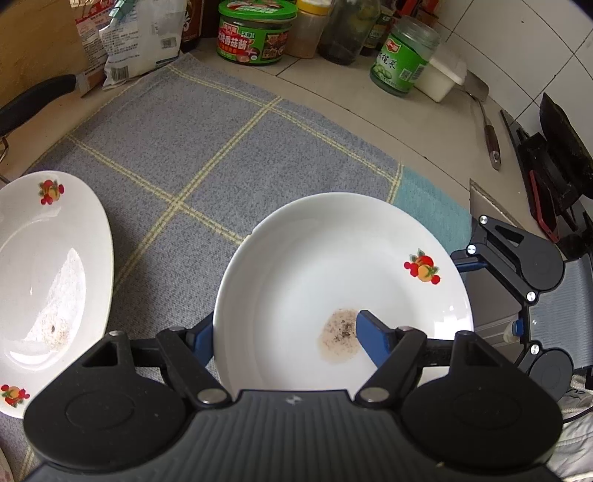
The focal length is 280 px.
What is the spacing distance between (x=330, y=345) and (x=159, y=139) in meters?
0.224

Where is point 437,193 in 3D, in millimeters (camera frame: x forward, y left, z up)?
(284, -168, 65)

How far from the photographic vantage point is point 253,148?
0.240 metres

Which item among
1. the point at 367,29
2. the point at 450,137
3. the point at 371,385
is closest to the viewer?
the point at 371,385

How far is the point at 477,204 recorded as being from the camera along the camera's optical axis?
0.313m

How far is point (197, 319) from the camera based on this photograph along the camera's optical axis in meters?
0.171

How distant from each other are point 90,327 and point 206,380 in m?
0.116

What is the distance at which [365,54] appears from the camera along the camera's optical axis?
0.406 meters

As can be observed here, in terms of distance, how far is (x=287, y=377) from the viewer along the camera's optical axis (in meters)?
0.145

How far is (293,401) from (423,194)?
0.276 metres

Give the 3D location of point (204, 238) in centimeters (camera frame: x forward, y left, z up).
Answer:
(19.5, 6.5, 0.8)

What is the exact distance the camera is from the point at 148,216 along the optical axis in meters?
0.190

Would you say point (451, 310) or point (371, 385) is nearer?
point (371, 385)

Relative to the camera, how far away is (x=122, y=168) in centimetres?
19.9

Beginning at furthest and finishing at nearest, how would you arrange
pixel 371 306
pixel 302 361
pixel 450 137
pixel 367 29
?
pixel 450 137 > pixel 367 29 > pixel 371 306 > pixel 302 361

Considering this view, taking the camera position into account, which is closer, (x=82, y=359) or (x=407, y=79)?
(x=82, y=359)

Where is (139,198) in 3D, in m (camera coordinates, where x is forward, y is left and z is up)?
(0.193, 0.122, 0.040)

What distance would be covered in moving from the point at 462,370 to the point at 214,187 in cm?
20.7

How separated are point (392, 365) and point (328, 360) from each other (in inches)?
3.47

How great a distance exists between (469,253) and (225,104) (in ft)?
0.888

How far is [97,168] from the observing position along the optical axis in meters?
0.193

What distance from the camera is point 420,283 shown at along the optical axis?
0.187m

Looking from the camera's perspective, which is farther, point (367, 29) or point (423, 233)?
point (367, 29)
